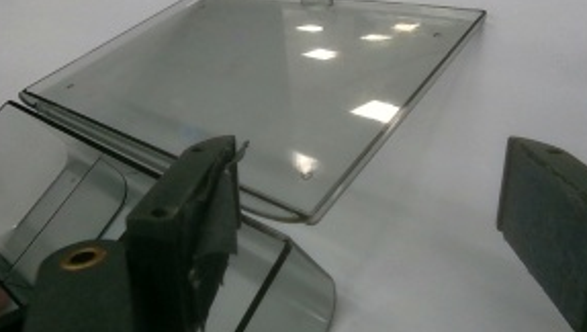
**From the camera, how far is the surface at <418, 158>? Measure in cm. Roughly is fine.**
16 cm

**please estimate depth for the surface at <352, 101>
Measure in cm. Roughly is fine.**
19 cm

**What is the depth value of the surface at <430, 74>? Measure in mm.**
180 mm

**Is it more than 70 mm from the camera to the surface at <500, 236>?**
Yes

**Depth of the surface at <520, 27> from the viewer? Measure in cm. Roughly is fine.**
17 cm

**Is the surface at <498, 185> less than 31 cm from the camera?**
Yes

